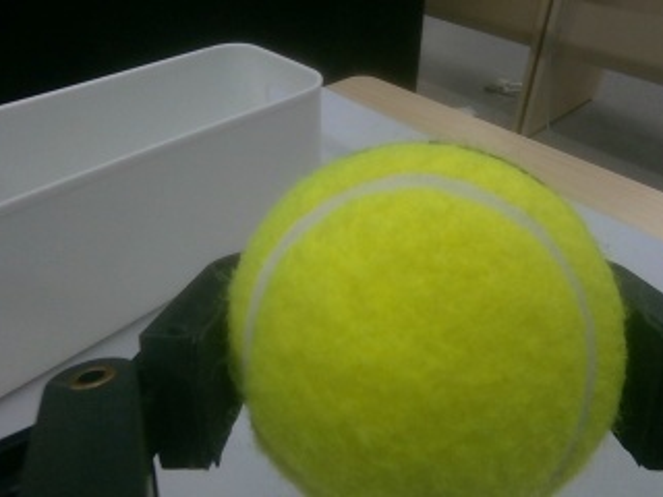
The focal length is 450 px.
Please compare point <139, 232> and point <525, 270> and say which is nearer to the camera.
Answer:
Point <525, 270>.
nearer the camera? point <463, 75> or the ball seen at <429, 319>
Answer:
The ball seen at <429, 319>.
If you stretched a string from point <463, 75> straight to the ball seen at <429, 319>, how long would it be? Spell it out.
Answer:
Two hundred thirty-one centimetres.
